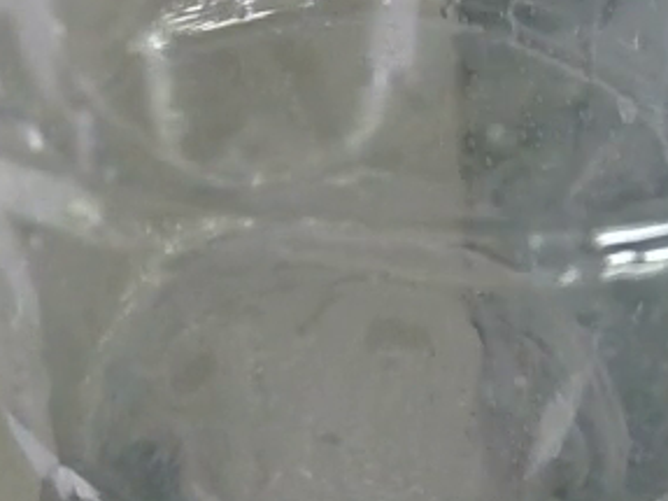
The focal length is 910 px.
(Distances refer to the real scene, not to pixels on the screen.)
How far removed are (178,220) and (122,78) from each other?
5.2cm

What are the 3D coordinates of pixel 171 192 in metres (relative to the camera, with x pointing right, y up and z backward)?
(-0.057, 0.020, -0.321)

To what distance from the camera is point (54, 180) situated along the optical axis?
0.329m

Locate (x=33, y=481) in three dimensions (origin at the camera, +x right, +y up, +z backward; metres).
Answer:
(-0.128, -0.098, -0.379)

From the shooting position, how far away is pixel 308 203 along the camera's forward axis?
31.6 centimetres

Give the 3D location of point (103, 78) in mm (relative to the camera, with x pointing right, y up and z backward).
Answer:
(-80, 59, -322)

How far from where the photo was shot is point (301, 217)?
316 mm

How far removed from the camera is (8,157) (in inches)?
13.20

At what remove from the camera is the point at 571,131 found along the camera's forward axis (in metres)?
0.341

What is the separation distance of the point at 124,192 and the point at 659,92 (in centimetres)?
19.6

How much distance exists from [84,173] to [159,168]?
2.7 centimetres

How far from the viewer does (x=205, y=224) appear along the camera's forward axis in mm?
321

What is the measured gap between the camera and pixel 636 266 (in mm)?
336

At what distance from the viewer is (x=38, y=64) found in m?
0.328

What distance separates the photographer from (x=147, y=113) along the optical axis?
321 millimetres
